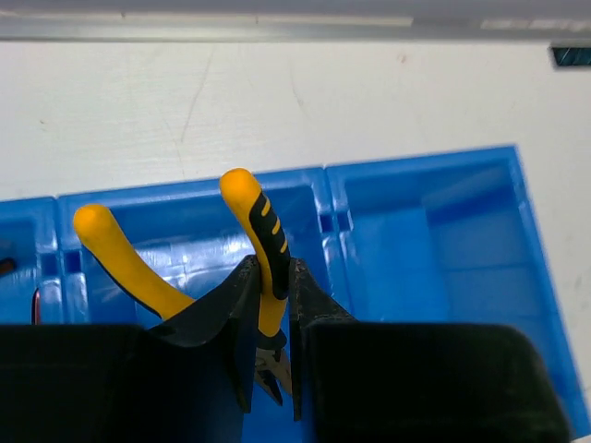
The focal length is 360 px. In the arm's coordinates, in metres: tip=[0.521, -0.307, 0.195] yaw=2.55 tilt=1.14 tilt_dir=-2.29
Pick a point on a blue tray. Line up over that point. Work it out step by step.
Blue tray: at (423, 239)
Spot straight below the gripper: (275, 265)
Gap right in the picture ≈ 0.186 m
Gap up in the picture ≈ 0.050 m
Picture right, in the arm's axes = (cos(yaw), sin(yaw)) = (cos(2.55), sin(2.55)) = (-0.830, 0.558)
Picture up, in the arm's axes = (-sin(yaw), cos(yaw)) = (-0.558, -0.830)
Move = gap right × picture right + gap up × picture up = 0.186 × (-0.830, 0.558) + 0.050 × (-0.558, -0.830) = (-0.182, 0.062) m
Target = tip + move = (0.521, -0.307) + (-0.182, 0.062) = (0.339, -0.245) m
Length of the move = √((-0.182)² + 0.062²) = 0.192 m
Lined up to begin with (within 0.02 m)? 0.192 ≥ 0.02, so no
